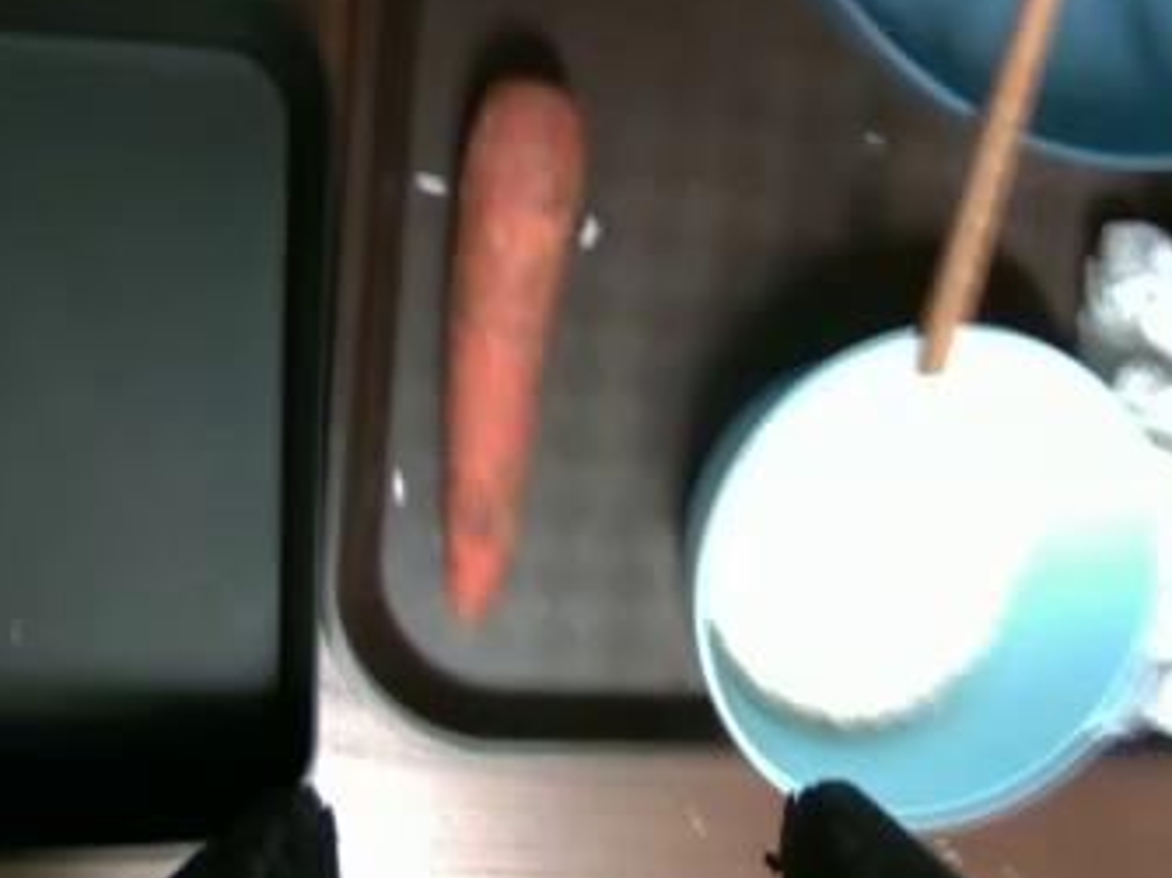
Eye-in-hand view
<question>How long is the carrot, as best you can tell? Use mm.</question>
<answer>129 mm</answer>
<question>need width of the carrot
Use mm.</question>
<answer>22 mm</answer>
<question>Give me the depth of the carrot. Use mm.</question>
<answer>249 mm</answer>
